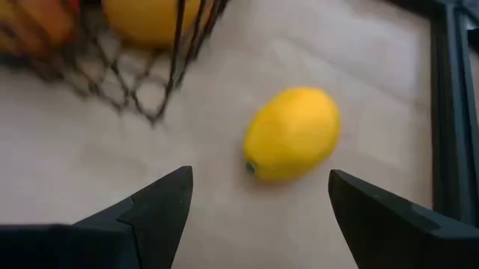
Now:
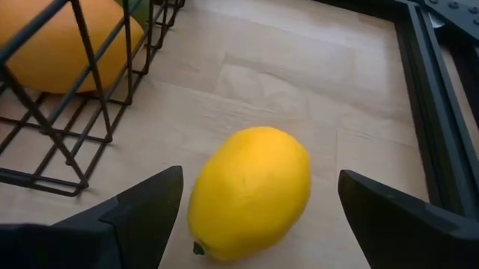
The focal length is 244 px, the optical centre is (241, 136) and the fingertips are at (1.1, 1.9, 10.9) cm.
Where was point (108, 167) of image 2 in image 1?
[175, 108]
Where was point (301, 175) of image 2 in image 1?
[334, 126]
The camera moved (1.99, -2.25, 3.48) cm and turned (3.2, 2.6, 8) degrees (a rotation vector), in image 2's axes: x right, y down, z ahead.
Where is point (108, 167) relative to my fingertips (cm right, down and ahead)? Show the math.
In image 1: (175, 108)
Lens distortion: small
Corrected for the turn = (175, 108) rotated by (-3.2, -2.6, -8) degrees = (161, 132)
Disparity in x = 161 − 108 = 53 px
Pixels from centre = 161 − 241 = -80 px
Depth = (focal length × move right − pixels from centre × move ahead) / disparity = (244 × 1.99 − (-80) × 3.48) / 53 = (485.56 − (-278.4)) / 53 = 763.96 / 53 = 14.4 cm
Right of the camera = (x − centre x) × depth / focal length = (108 − 241) × 14.4 / 244 = -7.8 cm
Down from the camera = (y − centre y) × depth / focal length = (167 − 136) × 14.4 / 244 = 1.8 cm
Offset = (right, down, depth) − fingertips = (-7.8, 1.8, 14.4) − (1.1, 1.9, 10.9) = (-8.9, -0.1, 3.5) cm
Would the fingertips close on that exact spot? no
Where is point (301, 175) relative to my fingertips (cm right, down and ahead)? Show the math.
In image 1: (334, 126)
Lens distortion: small
Corrected for the turn = (334, 126) rotated by (-3.2, -2.6, -8) degrees = (320, 128)
Disparity in y = 128 − 175 = -47 px
Pixels from centre = 128 − 136 = -8 px
Depth = (focal length × move down − pixels from centre × move ahead) / disparity = (244 × (-2.25) − (-8) × 3.48) / (-47) = (-549 − (-27.84)) / (-47) = -521.16 / (-47) = 11.1 cm
Right of the camera = (x − centre x) × depth / focal length = (301 − 241) × 11.1 / 244 = 2.7 cm
Down from the camera = (y − centre y) × depth / focal length = (175 − 136) × 11.1 / 244 = 1.8 cm
Offset = (right, down, depth) − fingertips = (2.7, 1.8, 11.1) − (1.1, 1.9, 10.9) = (1.6, -0.1, 0.2) cm
Would the fingertips close on that exact spot? yes
